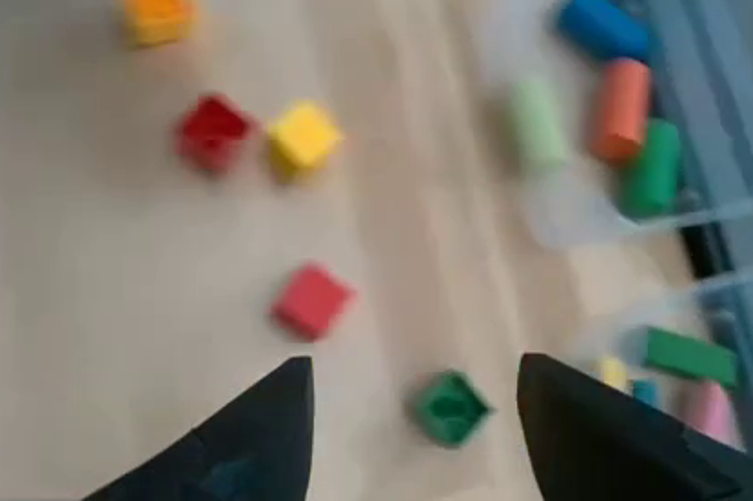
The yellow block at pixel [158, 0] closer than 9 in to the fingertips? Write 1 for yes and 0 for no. 0
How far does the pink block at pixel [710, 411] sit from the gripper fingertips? Approximately 13.7 in.
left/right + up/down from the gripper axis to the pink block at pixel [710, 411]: 8.5 in right, 5.8 in down.
